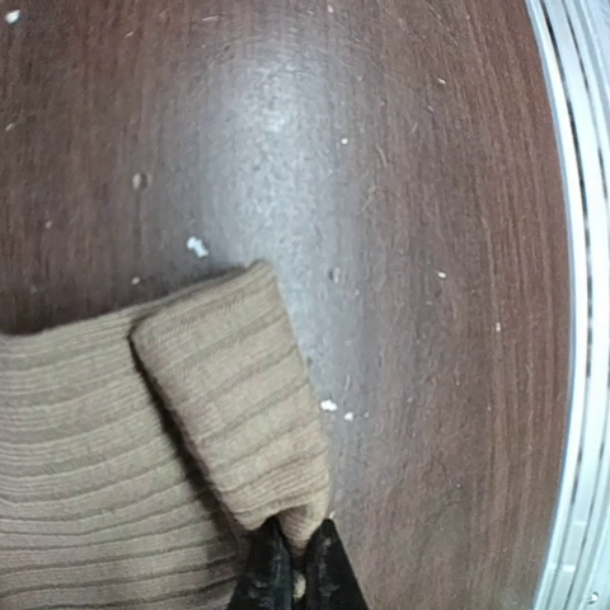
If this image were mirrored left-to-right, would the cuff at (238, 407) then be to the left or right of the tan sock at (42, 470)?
left

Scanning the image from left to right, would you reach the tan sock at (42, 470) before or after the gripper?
before

